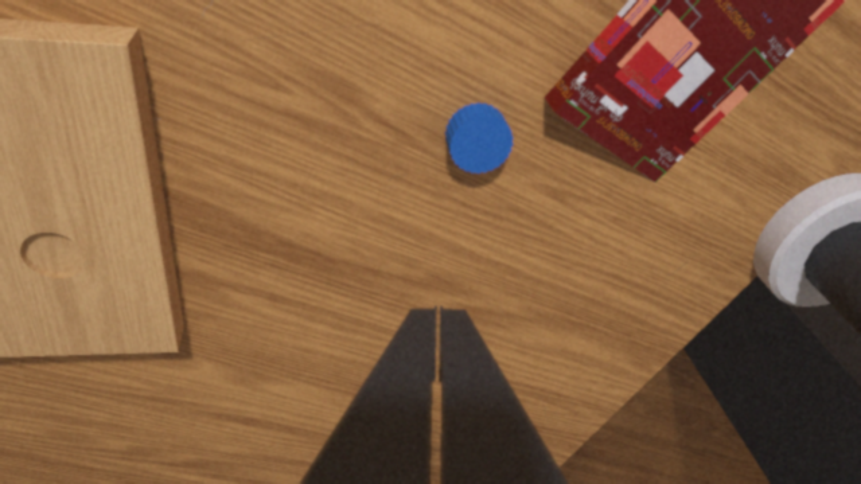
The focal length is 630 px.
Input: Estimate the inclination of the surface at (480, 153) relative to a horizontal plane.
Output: roughly 0°
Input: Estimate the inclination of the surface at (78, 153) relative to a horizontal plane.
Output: roughly 0°
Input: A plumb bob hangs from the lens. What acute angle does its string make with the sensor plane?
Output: roughly 52°
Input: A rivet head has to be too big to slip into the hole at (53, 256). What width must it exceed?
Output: roughly 27 mm
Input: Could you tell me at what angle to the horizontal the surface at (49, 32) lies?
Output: roughly 89°
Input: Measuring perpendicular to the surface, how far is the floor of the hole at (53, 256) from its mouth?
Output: roughly 4 mm
